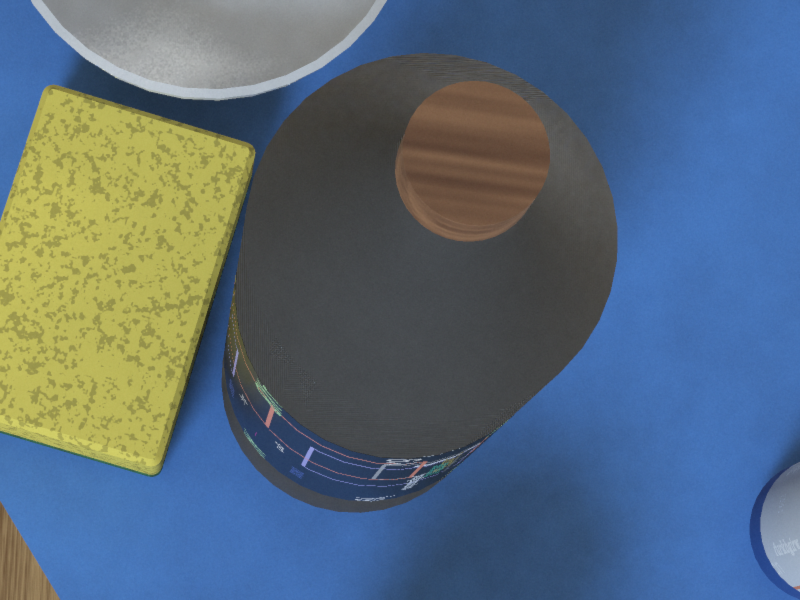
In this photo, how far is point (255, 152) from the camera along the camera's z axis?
0.787 m

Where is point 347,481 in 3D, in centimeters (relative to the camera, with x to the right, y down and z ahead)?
(-1.5, 5.3, 68.2)

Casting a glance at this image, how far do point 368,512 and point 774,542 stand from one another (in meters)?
0.132

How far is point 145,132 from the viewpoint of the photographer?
0.750m

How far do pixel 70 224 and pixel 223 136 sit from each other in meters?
0.057

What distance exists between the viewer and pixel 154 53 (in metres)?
0.777

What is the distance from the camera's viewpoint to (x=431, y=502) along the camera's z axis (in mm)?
772

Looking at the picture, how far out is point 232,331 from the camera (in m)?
0.653

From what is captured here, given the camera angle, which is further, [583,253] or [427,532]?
[427,532]

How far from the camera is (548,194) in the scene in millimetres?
507

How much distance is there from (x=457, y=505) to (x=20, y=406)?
148 mm

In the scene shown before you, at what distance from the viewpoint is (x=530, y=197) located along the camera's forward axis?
472 mm

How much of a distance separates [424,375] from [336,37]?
25.9 centimetres

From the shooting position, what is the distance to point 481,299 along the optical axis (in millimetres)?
508

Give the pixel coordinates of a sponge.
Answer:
(111, 274)

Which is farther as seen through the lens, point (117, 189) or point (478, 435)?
point (117, 189)

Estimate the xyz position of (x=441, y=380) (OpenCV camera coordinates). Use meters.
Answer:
(0.009, 0.018, 0.529)

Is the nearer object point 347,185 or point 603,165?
point 347,185
